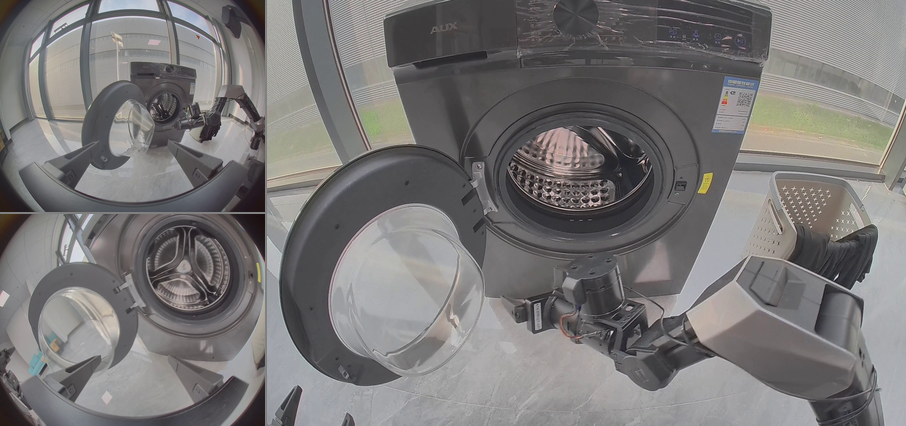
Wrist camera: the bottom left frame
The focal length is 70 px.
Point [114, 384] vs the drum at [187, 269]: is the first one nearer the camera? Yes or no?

No

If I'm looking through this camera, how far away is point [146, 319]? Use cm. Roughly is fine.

31 cm, roughly.

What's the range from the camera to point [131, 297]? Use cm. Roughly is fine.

The depth is 23 cm.

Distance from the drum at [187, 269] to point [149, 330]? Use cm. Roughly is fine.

Best guess: 41 cm.

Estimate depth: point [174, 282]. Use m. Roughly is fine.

Point [174, 282] sits about 0.39 m away.

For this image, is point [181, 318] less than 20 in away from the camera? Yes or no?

Yes

